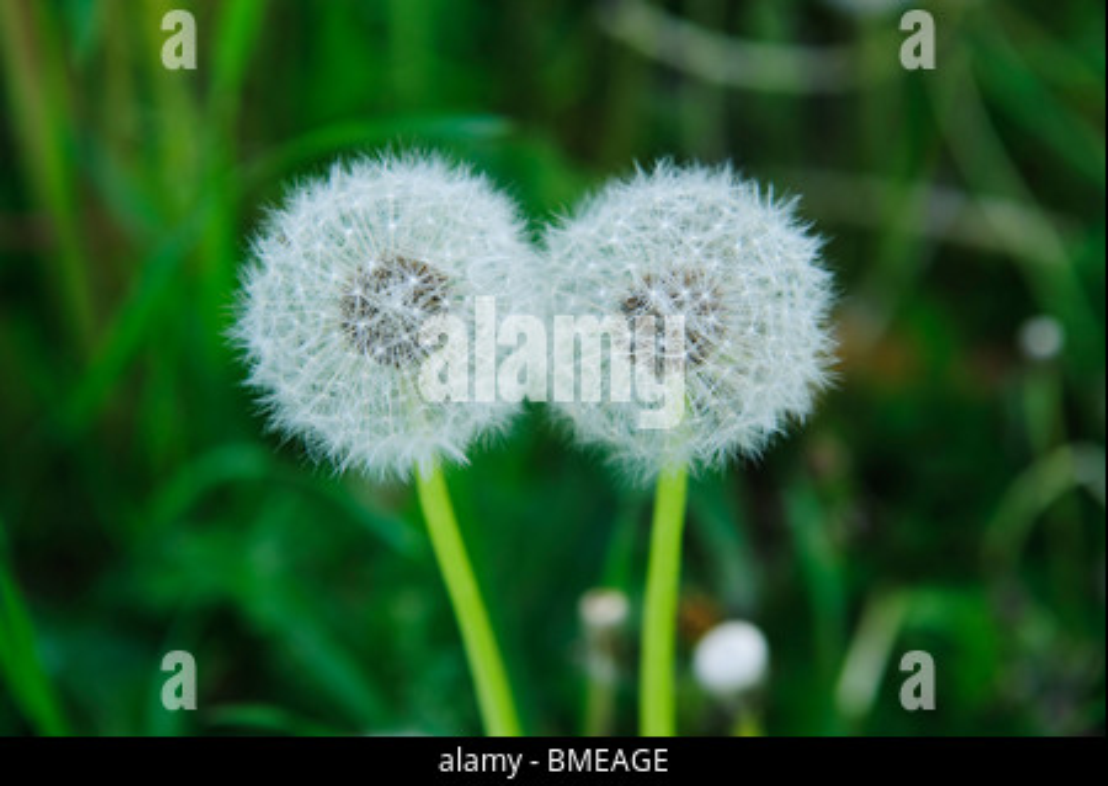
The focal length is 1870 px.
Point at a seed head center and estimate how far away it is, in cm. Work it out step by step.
Location: (392, 309)
Edges: (363, 353), (424, 264)
Apparent size = √((424 - 363)² + (353 - 264)²) = 108 px
Real size ≈ 1.6 cm
Distance from the camera = focal length × real size / apparent size = 1870 × 1.6 / 108 = 27.7 cm
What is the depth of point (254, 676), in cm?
39.6
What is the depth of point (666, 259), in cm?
27.4
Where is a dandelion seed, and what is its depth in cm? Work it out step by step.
Location: (375, 306)
Edges: (326, 457), (427, 158)
Apparent size = √((427 - 326)² + (457 - 158)²) = 316 px
Real size ≈ 4.7 cm
Distance from the camera = focal length × real size / apparent size = 1870 × 4.7 / 316 = 27.8 cm
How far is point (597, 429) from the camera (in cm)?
28.2
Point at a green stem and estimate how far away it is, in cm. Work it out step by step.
Location: (469, 607)
Edges: (422, 469), (508, 735)
Apparent size = √((508 - 422)² + (735 - 469)²) = 280 px
Real size ≈ 4.4 cm
Distance from the camera = focal length × real size / apparent size = 1870 × 4.4 / 280 = 29.4 cm
